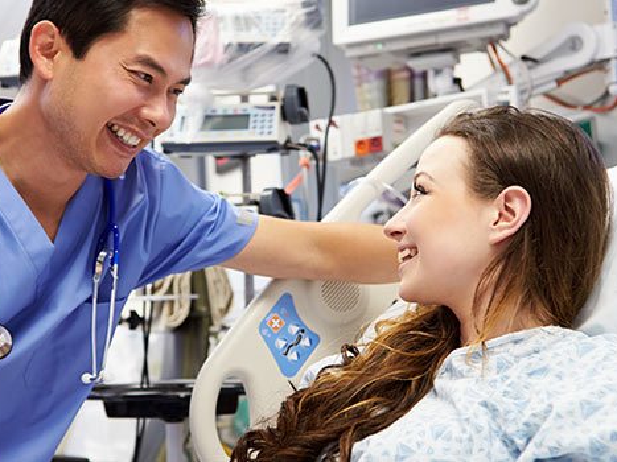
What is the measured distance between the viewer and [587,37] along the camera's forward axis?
2664mm

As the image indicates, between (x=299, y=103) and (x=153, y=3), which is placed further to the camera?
(x=299, y=103)

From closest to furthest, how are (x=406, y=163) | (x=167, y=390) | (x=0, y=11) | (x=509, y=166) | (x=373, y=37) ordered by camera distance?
(x=509, y=166) → (x=406, y=163) → (x=167, y=390) → (x=373, y=37) → (x=0, y=11)

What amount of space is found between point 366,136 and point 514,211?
1632mm

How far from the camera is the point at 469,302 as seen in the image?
1280 mm

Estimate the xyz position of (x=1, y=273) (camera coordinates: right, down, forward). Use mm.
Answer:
(-450, 63, 1397)

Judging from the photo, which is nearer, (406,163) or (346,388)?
(346,388)

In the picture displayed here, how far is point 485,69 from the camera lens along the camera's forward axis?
11.6ft

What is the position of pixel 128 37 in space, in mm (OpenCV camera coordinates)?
(-260, -280, 1377)

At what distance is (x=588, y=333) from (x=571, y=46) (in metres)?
1.68

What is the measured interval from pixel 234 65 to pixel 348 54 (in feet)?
1.78

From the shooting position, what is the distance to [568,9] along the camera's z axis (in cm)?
309

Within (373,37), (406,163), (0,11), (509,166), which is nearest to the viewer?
(509,166)

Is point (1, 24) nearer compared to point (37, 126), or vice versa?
point (37, 126)

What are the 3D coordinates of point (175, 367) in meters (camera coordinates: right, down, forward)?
(-0.49, 0.51, 3.53)

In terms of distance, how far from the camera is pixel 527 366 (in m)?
1.13

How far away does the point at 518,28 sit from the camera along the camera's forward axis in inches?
133

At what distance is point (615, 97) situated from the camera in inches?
109

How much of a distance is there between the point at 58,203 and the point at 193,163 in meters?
4.49

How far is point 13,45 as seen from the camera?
2.76m

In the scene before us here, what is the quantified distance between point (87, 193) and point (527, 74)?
1.64 meters

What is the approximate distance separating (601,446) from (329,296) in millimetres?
746

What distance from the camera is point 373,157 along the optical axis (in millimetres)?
2901
